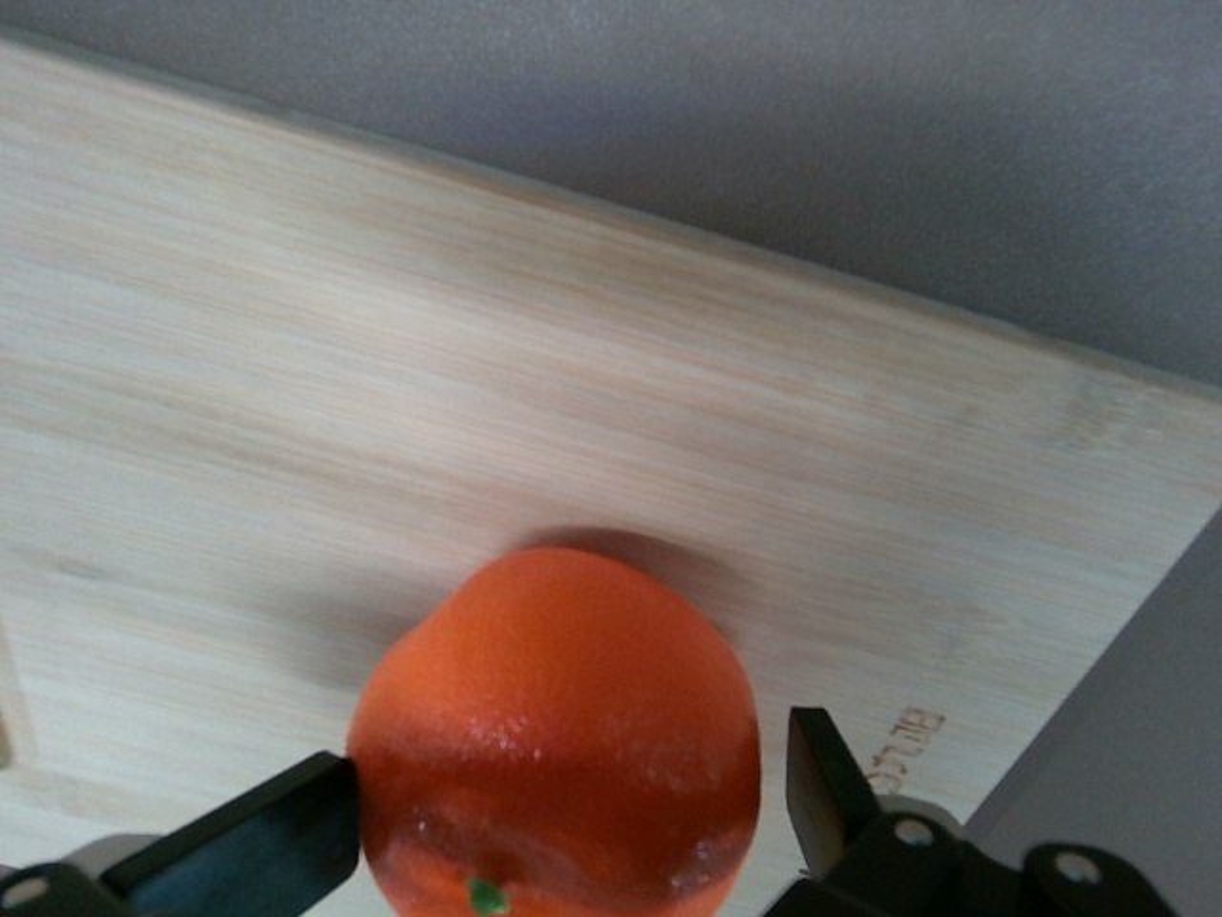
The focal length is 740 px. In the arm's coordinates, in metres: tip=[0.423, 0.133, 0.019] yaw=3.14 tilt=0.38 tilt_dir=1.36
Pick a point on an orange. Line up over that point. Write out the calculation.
Orange: pixel (554, 707)
Spot straight below the gripper: (577, 702)
Gap right in the picture ≈ 0.003 m
Gap up in the picture ≈ 0.041 m
Picture right, in the arm's axes = (cos(yaw), sin(yaw)) = (cos(3.14), sin(3.14)) = (-1.000, 0.002)
Picture up, in the arm's axes = (-sin(yaw), cos(yaw)) = (-0.002, -1.000)
Move = gap right * picture right + gap up * picture up = 0.003 * (-1.000, 0.002) + 0.041 * (-0.002, -1.000) = (-0.003, -0.041) m
Target = tip + move = (0.423, 0.133) + (-0.003, -0.041) = (0.420, 0.092) m
Length of the move = sqrt((-0.003)^2 + (-0.041)^2) = 0.041 m
Lined up to begin with (within 0.02 m)? 0.041 >= 0.02, so no
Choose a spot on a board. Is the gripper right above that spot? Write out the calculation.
Board: pixel (382, 342)
Spot straight below the gripper: (577, 702)
Gap right in the picture ≈ -0.032 m
Gap up in the picture ≈ 0.090 m
Picture right, in the arm's axes = (cos(yaw), sin(yaw)) = (cos(3.14), sin(3.14)) = (-1.000, 0.002)
Picture up, in the arm's axes = (-sin(yaw), cos(yaw)) = (-0.002, -1.000)
Move = gap right * picture right + gap up * picture up = -0.032 * (-1.000, 0.002) + 0.090 * (-0.002, -1.000) = (0.032, -0.090) m
Target = tip + move = (0.423, 0.133) + (0.032, -0.090) = (0.455, 0.043) m
Length of the move = sqrt(0.032^2 + (-0.090)^2) = 0.096 m
Lined up (within 0.02 m)? 0.096 >= 0.02, so no
